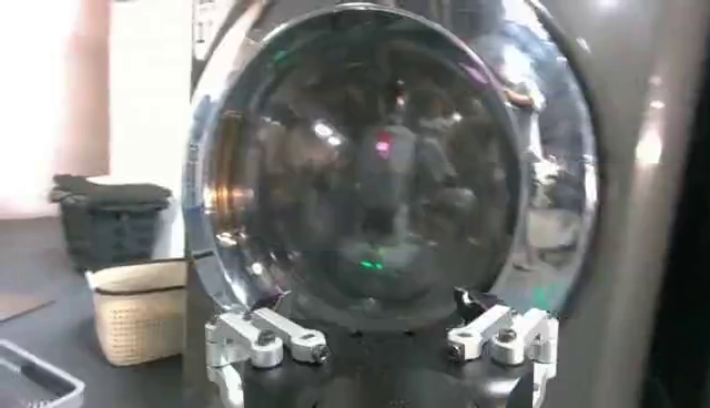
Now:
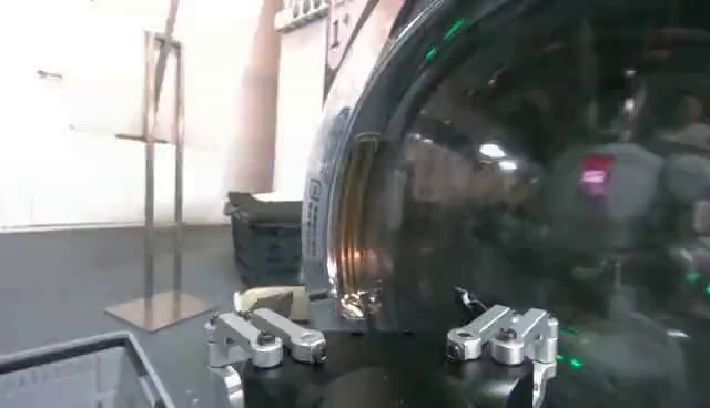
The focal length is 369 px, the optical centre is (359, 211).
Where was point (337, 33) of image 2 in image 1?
[202, 32]
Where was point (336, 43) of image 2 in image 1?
[202, 40]
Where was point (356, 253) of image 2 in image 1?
[226, 201]
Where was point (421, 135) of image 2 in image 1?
[271, 116]
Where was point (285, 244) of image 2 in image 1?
[129, 228]
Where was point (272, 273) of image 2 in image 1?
[117, 259]
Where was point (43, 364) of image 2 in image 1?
out of view
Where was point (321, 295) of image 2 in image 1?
[196, 238]
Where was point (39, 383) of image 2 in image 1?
out of view
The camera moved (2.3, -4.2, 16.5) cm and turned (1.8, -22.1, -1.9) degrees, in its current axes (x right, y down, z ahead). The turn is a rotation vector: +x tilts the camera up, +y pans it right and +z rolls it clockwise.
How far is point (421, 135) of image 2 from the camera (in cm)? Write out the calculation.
Same point in image 1: (271, 116)
Lens distortion: small
Corrected for the turn = (271, 116) rotated by (-1.8, 22.1, 1.9) degrees = (418, 129)
Parallax in y = 129 − 135 = -6 px, too small to triangulate
Depth ≈ 40.5 cm
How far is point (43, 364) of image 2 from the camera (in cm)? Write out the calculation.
Same point in image 1: out of view, so can't triangulate
Depth ≈ 69.3 cm
